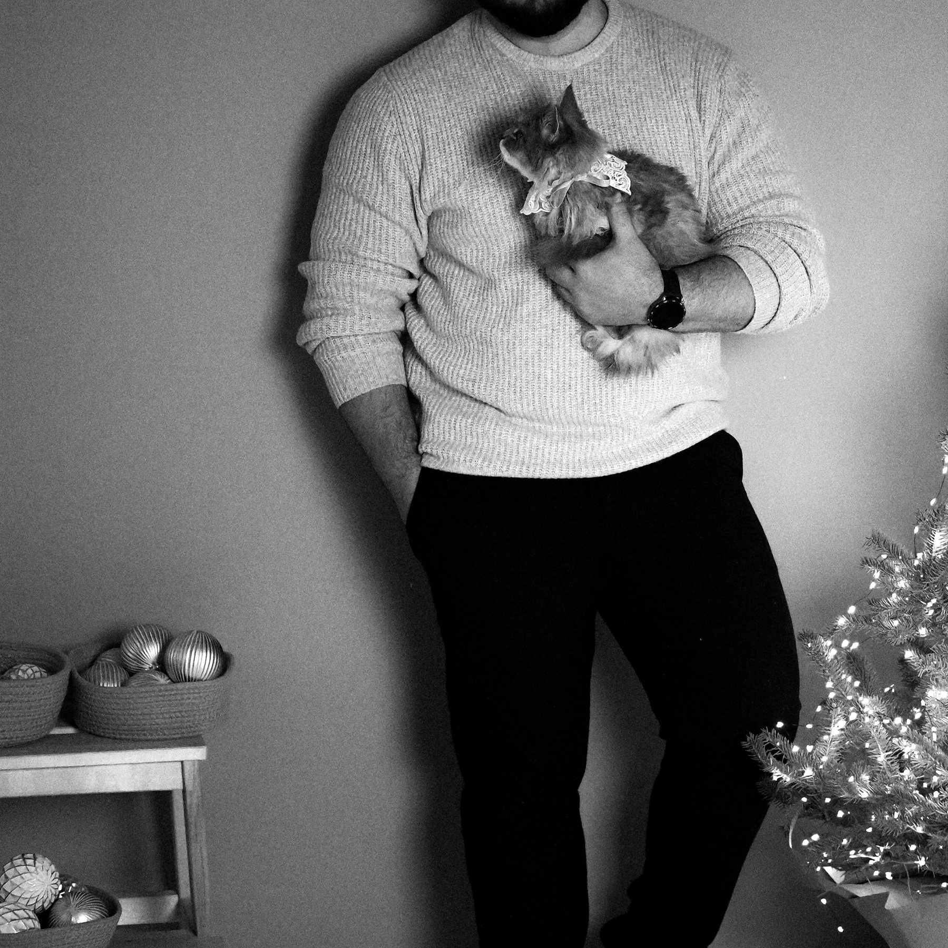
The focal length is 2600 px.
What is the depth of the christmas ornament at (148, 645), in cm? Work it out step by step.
Opposite edges: (121, 640), (171, 639)
Actual span ≈ 6.7 cm
Span in the image = √((171 − 121)² + (640 − 639)²) = 50 px
Distance from the camera = focal length × actual span ÷ span in the image = 2600 × 6.7 ÷ 50 = 348.4 cm
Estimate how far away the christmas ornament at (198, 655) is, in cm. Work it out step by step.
Opposite edges: (162, 657), (225, 658)
Actual span ≈ 8.4 cm
Span in the image = √((225 − 162)² + (658 − 657)²) = 63 px
Distance from the camera = focal length × actual span ÷ span in the image = 2600 × 8.4 ÷ 63 = 346.7 cm
